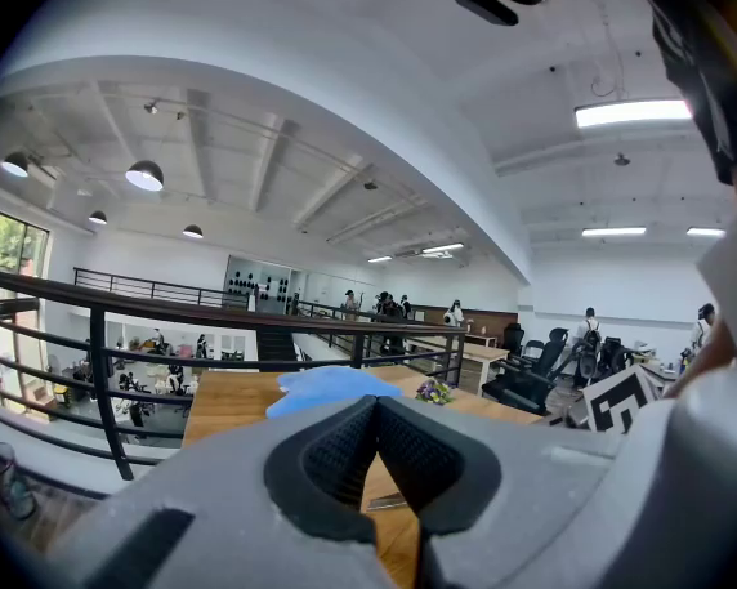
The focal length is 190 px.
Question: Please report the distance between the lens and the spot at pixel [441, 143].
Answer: Estimated at 63.9 in.

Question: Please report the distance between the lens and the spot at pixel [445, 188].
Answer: Estimated at 61.2 in.

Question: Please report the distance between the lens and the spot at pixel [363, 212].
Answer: Estimated at 197.4 in.

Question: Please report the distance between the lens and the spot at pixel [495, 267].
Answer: Estimated at 195.6 in.

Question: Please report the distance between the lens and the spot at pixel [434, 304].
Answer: Estimated at 236.5 in.

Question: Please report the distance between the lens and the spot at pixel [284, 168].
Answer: Estimated at 144.1 in.

